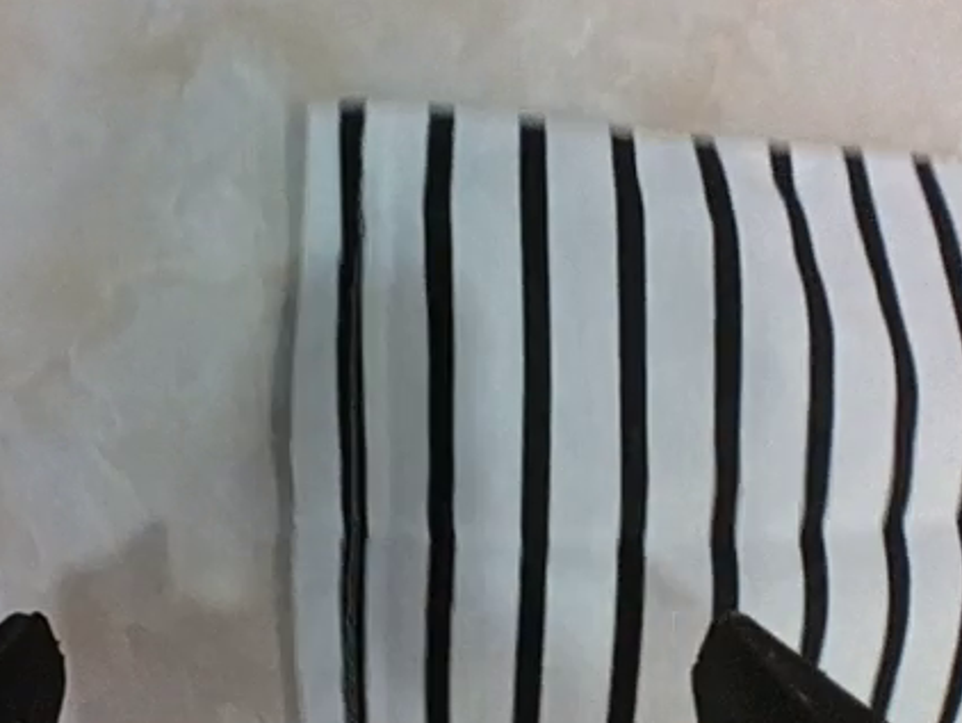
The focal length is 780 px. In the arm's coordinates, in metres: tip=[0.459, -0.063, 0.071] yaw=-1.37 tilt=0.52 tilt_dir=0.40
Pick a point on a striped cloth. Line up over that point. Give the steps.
Striped cloth: pixel (632, 386)
Spot straight below the gripper: (412, 544)
Error right in the picture ≈ 0.045 m
Error up in the picture ≈ 0.034 m
Picture right, in the arm's axes = (cos(yaw), sin(yaw)) = (cos(-1.37), sin(-1.37)) = (0.199, -0.980)
Picture up, in the arm's axes = (-sin(yaw), cos(yaw)) = (0.980, 0.199)
Move = error right × picture right + error up × picture up = 0.045 × (0.199, -0.980) + 0.034 × (0.980, 0.199) = (0.042, -0.037) m
Goal = tip + move = (0.459, -0.063) + (0.042, -0.037) = (0.501, -0.100) m
Distance to move = √(0.042² + (-0.037)²) = 0.056 m
Already lined up (within 0.02 m)? 0.056 ≥ 0.02, so no
